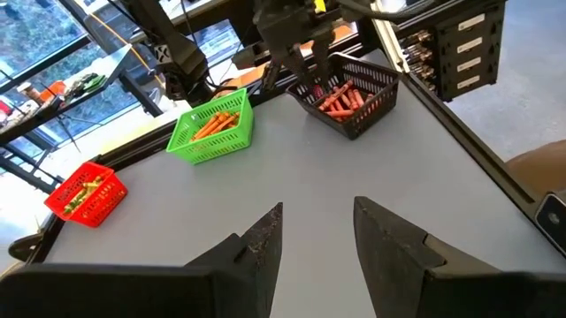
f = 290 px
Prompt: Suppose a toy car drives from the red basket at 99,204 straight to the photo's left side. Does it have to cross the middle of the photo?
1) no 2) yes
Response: 1

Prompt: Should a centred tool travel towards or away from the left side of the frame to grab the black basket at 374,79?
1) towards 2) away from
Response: 2

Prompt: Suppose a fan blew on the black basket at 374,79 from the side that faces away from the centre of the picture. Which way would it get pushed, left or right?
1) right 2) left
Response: 2

